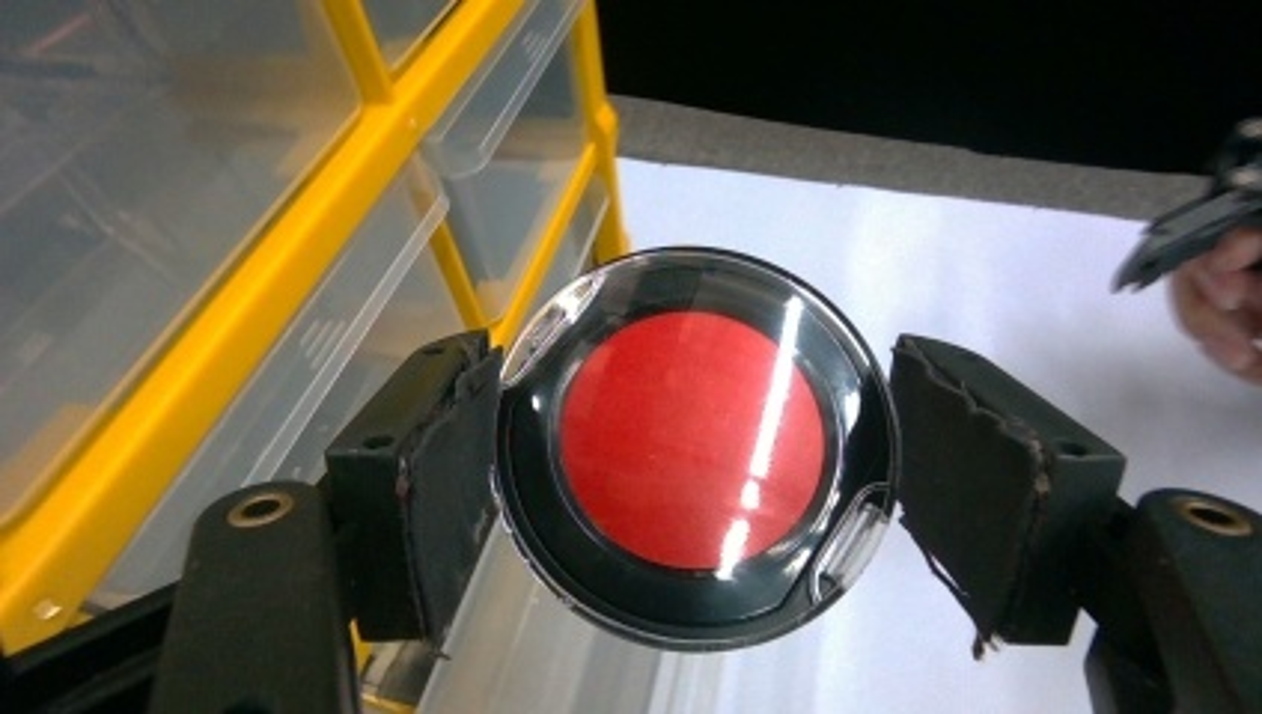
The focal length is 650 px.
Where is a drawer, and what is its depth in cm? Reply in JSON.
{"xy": [492, 114], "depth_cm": 19.0}
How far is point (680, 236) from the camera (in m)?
0.432
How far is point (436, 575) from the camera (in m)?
0.073
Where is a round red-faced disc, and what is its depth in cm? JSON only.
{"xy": [689, 409], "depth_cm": 8.5}
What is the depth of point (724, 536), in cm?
7.9
